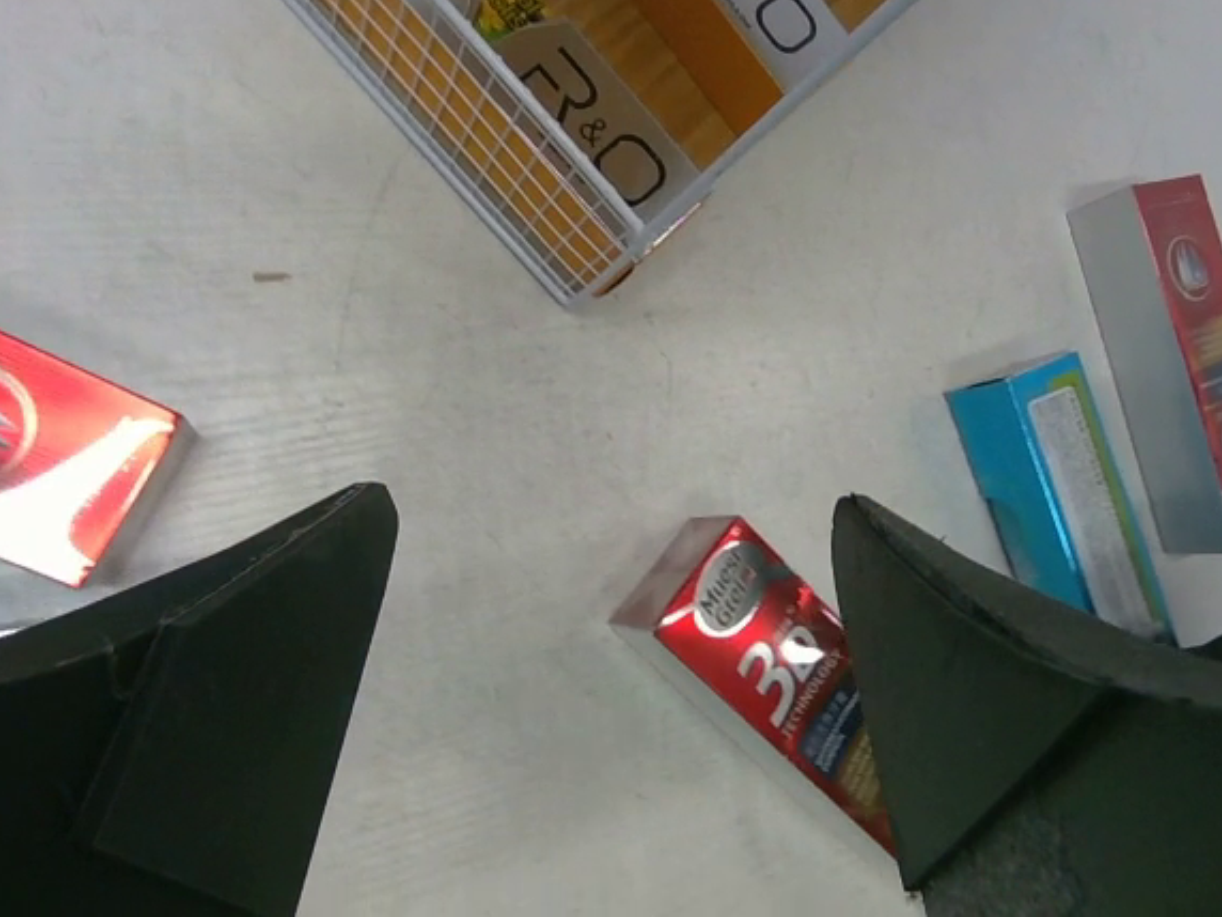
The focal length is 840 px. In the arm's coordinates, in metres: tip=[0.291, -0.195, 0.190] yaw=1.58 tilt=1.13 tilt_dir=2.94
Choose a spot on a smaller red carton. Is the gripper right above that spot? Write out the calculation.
Smaller red carton: at (735, 629)
Where the gripper would land: (438, 544)
Error right in the image ≈ 0.102 m
Error up in the image ≈ -0.030 m
Image right, in the arm's axes = (cos(yaw), sin(yaw)) = (cos(1.58), sin(1.58)) = (-0.009, 1.000)
Image up, in the arm's axes = (-sin(yaw), cos(yaw)) = (-1.000, -0.009)
Move = error right * image right + error up * image up = 0.102 * (-0.009, 1.000) + (-0.030) * (-1.000, -0.009) = (0.029, 0.102) m
Target = tip + move = (0.291, -0.195) + (0.029, 0.102) = (0.320, -0.093) m
Length of the move = sqrt(0.029^2 + 0.102^2) = 0.106 m
Lined up (within 0.02 m)? 0.106 >= 0.02, so no
